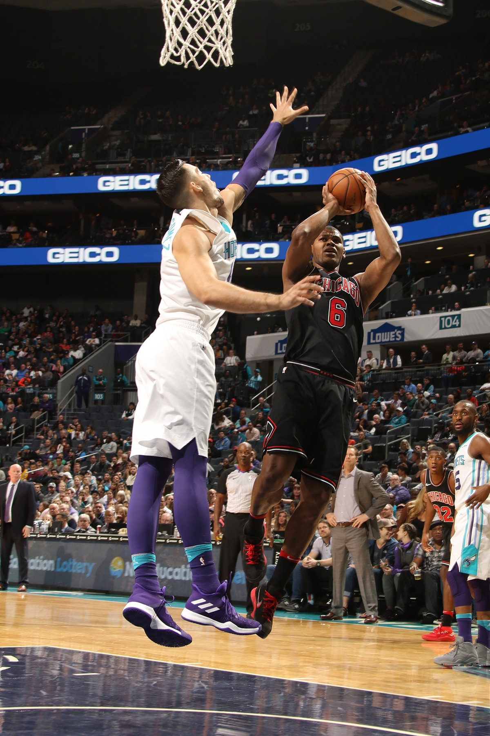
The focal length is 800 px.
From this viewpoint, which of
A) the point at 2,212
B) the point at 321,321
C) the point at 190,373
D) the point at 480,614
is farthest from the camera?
the point at 2,212

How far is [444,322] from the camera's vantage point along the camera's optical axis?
22094mm

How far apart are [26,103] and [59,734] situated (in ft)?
122

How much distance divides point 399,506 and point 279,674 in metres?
5.84

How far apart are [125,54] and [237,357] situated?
18088mm

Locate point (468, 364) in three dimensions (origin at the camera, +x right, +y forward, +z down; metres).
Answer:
(5.18, 18.41, -0.09)

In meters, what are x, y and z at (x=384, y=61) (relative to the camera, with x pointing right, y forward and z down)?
(5.81, 33.12, -12.77)

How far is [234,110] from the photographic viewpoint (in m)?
33.0

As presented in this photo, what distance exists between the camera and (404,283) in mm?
26844

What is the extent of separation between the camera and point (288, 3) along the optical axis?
116ft

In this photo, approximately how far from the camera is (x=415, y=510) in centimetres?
995

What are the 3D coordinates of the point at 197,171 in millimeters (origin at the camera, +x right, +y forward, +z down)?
(-225, 3727, -921)

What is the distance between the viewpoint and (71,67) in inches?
1454

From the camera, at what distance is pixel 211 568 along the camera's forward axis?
3453 mm

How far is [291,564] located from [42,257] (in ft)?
91.0

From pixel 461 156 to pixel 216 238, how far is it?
78.0 ft

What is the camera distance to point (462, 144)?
81.6 ft

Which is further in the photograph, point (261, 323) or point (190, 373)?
point (261, 323)

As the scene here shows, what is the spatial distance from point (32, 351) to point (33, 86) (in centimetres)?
1549

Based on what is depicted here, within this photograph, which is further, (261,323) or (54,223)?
(54,223)

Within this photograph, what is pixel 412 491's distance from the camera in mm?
11977

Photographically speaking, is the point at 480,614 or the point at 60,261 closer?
the point at 480,614

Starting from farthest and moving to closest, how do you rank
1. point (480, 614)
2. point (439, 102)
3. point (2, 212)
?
point (2, 212)
point (439, 102)
point (480, 614)
